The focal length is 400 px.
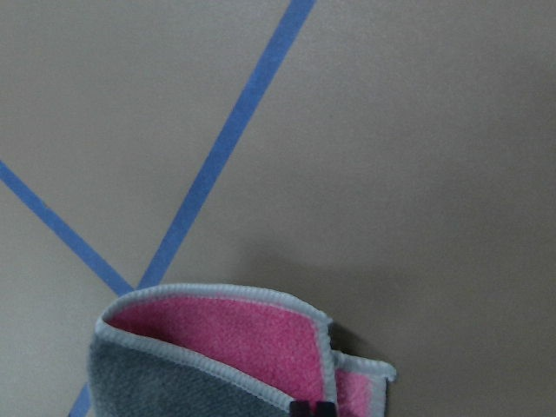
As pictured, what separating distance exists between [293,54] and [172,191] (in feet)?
0.281

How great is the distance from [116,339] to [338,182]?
4.40 inches

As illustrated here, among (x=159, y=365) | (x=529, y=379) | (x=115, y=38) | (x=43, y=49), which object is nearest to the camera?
(x=529, y=379)

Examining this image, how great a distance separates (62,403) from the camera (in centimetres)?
23.2

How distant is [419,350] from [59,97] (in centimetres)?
22.5

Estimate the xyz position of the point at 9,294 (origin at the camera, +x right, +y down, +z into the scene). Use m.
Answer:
(-0.168, 0.055, 0.249)

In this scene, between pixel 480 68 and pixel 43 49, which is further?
pixel 43 49

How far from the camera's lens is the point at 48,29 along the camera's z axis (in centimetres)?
22.8

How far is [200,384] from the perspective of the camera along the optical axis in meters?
0.168

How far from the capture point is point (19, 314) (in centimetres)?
24.6

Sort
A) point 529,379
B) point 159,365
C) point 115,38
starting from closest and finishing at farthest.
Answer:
point 529,379
point 159,365
point 115,38

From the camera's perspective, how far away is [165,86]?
196 mm

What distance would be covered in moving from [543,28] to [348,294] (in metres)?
0.116

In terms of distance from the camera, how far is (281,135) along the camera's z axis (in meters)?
0.172

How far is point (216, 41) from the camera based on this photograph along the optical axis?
184 mm

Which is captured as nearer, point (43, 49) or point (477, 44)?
point (477, 44)

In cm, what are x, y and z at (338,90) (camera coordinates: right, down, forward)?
(2.4, -4.7, 16.2)

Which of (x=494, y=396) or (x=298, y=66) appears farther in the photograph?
(x=298, y=66)

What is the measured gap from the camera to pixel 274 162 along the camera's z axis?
0.570 feet

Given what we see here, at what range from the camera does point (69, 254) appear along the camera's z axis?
226mm

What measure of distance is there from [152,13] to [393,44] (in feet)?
0.394

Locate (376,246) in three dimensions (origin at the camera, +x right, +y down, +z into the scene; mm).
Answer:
(39, 15, 157)

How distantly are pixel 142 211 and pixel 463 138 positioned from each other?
0.493ft
